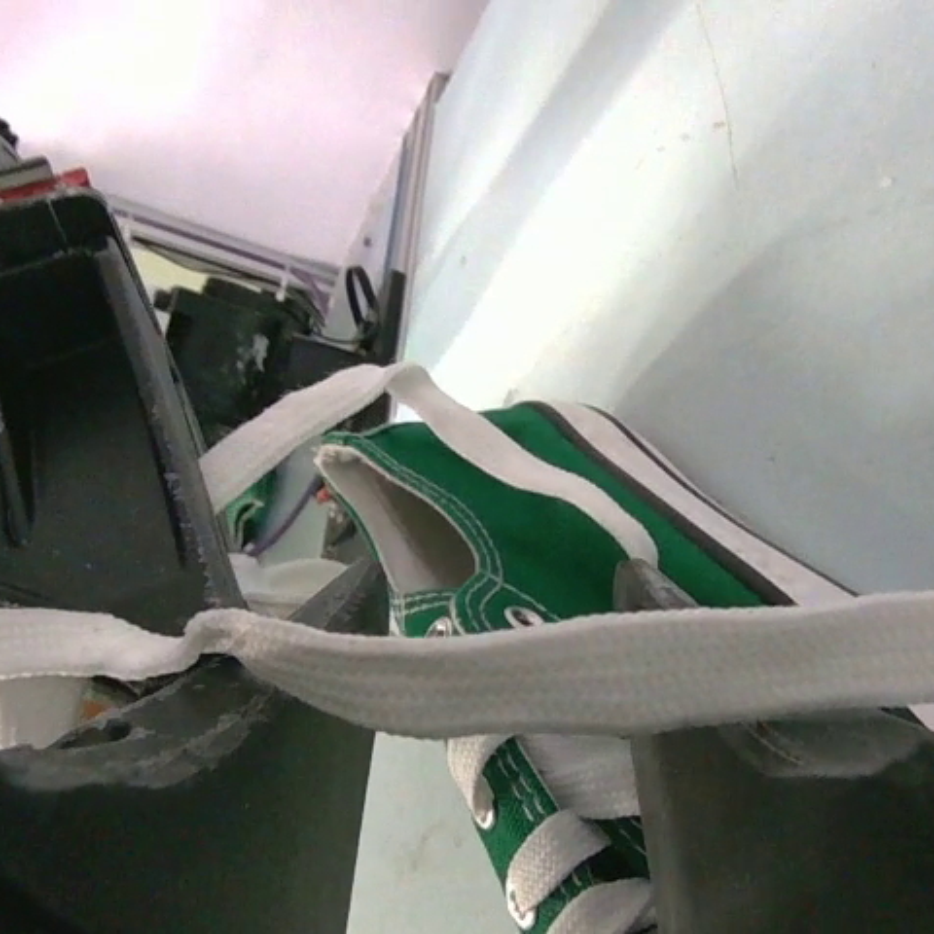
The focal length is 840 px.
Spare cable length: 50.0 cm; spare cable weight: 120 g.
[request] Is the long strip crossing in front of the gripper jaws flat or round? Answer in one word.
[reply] Flat
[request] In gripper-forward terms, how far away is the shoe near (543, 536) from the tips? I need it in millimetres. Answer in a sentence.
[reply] The gripper's remaining advance to be level with the shoe near (543, 536) is 23 millimetres.
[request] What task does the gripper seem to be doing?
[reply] It seems to be handling the laces of a sneaker.
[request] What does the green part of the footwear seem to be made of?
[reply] It seems to be made of canvas fabric.
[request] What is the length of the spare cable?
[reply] 50.0 cm
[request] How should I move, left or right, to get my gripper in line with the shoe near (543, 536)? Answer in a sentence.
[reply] The lateral correction needed for the shoe near (543, 536) is to the right.
